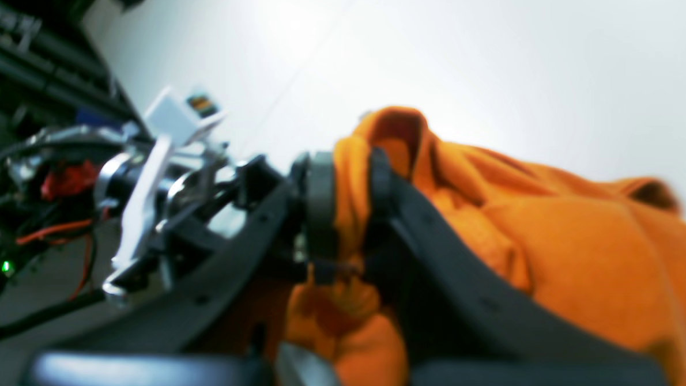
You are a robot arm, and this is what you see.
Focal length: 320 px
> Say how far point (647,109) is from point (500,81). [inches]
Around 3.2 inches, point to point.
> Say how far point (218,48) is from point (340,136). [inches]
Around 10.1 inches, point to point.
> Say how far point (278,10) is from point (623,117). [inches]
Around 13.7 inches, point to point.
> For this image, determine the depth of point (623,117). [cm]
Roughly 17.8 centimeters from the viewpoint.
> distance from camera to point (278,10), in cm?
Approximately 36.9 centimeters.
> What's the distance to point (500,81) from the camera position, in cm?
Somewhere near 21.8 centimeters.
